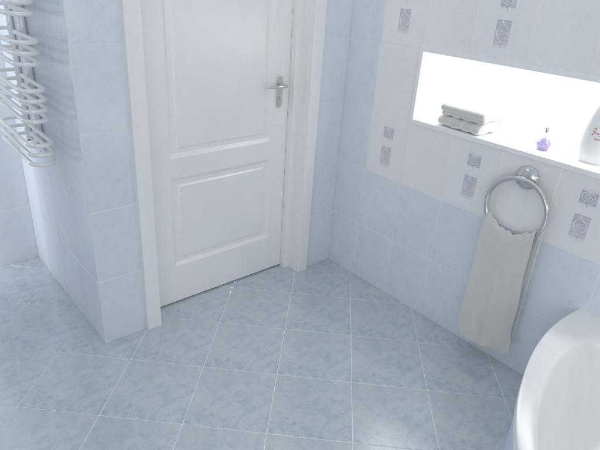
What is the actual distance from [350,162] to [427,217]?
578 millimetres

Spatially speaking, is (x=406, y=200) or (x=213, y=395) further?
(x=406, y=200)

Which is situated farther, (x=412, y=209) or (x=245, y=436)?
(x=412, y=209)

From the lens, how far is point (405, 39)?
2.46 metres

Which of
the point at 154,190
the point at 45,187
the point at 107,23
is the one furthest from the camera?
the point at 45,187

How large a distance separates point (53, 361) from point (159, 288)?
1.79 feet

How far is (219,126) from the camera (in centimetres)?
253

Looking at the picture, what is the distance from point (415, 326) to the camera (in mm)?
2707

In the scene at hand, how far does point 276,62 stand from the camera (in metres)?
2.61

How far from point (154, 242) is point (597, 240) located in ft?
6.09

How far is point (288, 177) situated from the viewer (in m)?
2.91

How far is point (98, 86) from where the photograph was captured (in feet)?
6.48

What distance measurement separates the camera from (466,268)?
2511 millimetres

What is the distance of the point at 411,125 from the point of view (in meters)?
2.56

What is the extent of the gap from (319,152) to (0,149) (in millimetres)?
1697

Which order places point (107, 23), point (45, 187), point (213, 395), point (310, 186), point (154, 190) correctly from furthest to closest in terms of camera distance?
point (310, 186)
point (45, 187)
point (154, 190)
point (213, 395)
point (107, 23)

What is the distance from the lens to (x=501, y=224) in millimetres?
2311

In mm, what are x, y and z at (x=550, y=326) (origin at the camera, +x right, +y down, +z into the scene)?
(1084, 438, 2249)

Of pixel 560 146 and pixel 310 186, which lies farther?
pixel 310 186

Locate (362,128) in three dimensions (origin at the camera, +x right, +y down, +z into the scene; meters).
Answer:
(0.34, -0.52, 2.81)

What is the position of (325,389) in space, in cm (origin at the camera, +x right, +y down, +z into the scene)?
(11, 71, 225)

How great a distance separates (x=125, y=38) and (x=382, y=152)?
138 cm

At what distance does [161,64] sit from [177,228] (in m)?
0.80
